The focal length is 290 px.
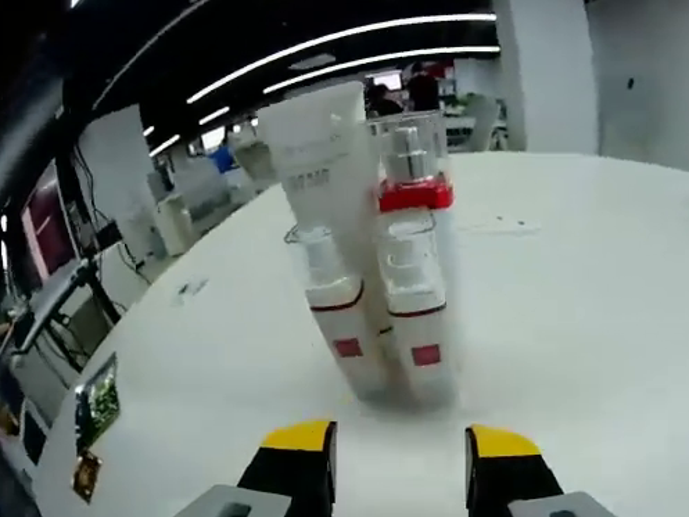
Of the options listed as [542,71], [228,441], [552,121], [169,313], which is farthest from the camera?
[552,121]

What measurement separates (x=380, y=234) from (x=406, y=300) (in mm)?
32

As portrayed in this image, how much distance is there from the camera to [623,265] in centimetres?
21.4

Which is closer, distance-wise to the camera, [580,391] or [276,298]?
[580,391]

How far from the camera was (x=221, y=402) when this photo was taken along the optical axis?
0.715ft

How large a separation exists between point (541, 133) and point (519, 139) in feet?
0.749

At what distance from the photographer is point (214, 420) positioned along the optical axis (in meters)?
0.202

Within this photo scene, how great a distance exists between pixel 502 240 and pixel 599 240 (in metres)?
0.136

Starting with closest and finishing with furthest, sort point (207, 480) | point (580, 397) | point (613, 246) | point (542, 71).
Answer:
point (580, 397) < point (207, 480) < point (613, 246) < point (542, 71)

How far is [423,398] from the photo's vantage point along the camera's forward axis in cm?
16.2

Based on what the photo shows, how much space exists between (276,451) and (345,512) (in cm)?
9.5

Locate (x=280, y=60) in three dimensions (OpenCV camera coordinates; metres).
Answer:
(-1.268, -3.455, 4.195)

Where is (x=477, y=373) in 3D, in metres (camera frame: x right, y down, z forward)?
(0.091, 0.079, 0.176)

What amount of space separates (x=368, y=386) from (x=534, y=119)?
2.638 meters

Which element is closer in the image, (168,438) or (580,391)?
(580,391)

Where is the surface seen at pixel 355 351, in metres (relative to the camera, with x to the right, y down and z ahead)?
(0.006, 0.053, 0.161)

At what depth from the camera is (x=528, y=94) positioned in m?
1.814

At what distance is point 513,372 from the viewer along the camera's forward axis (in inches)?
6.53

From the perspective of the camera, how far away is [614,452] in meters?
0.084

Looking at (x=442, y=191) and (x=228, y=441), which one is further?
(x=228, y=441)

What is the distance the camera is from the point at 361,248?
156 mm

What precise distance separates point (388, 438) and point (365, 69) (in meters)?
5.297

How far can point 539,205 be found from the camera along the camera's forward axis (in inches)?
15.29
